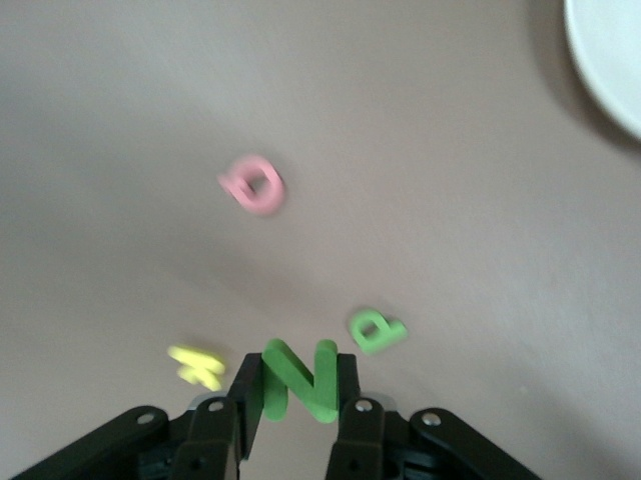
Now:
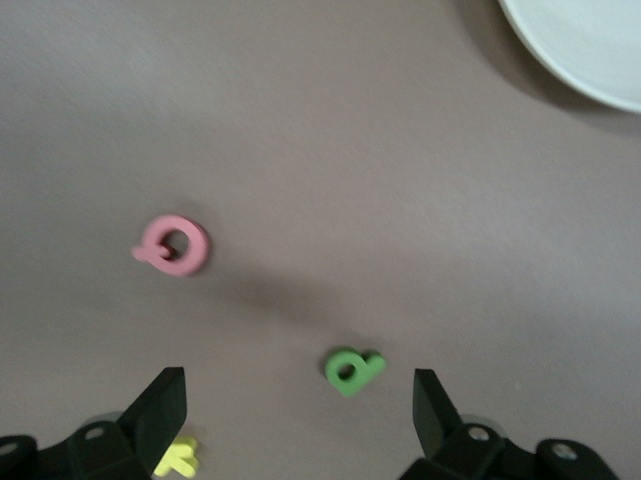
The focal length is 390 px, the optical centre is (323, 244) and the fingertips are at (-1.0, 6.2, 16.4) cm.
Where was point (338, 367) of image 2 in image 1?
[363, 323]
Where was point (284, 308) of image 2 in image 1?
[330, 263]
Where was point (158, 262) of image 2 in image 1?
[238, 195]
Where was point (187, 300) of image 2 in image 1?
[252, 236]
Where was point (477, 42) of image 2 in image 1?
[542, 71]
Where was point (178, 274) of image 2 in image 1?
[252, 212]
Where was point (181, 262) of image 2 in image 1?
[256, 201]
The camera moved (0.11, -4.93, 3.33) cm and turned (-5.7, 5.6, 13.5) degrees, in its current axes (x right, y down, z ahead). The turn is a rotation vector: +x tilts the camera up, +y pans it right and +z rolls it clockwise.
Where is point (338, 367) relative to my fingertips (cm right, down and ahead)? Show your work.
In image 1: (363, 323)
Lens distortion: small
With the camera's turn undone = (363, 323) rotated by (5.7, -5.6, -13.5) degrees = (337, 276)
Parallax in y = 276 − 367 = -91 px
Pixels from centre = 276 − 244 = 32 px
Depth = (focal length × move down − pixels from centre × move ahead) ÷ parallax = (390 × (-4.93) − 32 × 3.33) ÷ (-91) = (-1922.7 − 106.56) ÷ (-91) = -2029.26 ÷ (-91) = 22.3 cm
Right of the camera = (x − centre x) × depth ÷ focal length = (338 − 323) × 22.3 ÷ 390 = 0.9 cm
Down from the camera = (y − centre y) × depth ÷ focal length = (367 − 244) × 22.3 ÷ 390 = 7.0 cm
Offset = (right, down, depth) − fingertips = (0.9, 7.0, 22.3) − (-1.0, 6.2, 16.4) = (1.9, 0.8, 5.9) cm
Between the fingers? no
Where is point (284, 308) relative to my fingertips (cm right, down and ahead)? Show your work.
In image 1: (330, 263)
Lens distortion: small
With the camera's turn undone = (330, 263) rotated by (5.7, -5.6, -13.5) degrees = (292, 227)
Parallax in y = 227 − 308 = -81 px
Pixels from centre = 227 − 244 = -17 px
Depth = (focal length × move down − pixels from centre × move ahead) ÷ parallax = (390 × (-4.93) − (-17) × 3.33) ÷ (-81) = (-1922.7 − (-56.61)) ÷ (-81) = -1866.09 ÷ (-81) = 23.0 cm
Right of the camera = (x − centre x) × depth ÷ focal length = (284 − 323) × 23.0 ÷ 390 = -2.3 cm
Down from the camera = (y − centre y) × depth ÷ focal length = (308 − 244) × 23.0 ÷ 390 = 3.8 cm
Offset = (right, down, depth) − fingertips = (-2.3, 3.8, 23.0) − (-1.0, 6.2, 16.4) = (-1.3, -2.4, 6.6) cm
Between the fingers? no
